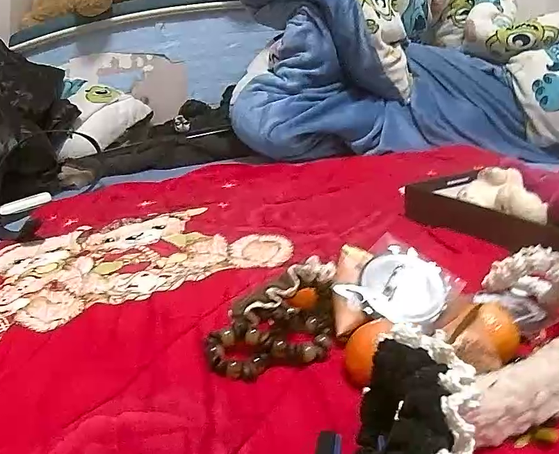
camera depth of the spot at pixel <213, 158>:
1.022 m
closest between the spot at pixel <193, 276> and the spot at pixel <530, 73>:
The spot at pixel <193, 276>
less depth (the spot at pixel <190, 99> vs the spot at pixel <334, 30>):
The spot at pixel <334, 30>
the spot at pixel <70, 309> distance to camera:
0.306 m
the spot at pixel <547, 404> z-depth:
0.149 m
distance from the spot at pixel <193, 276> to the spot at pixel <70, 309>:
0.107 m
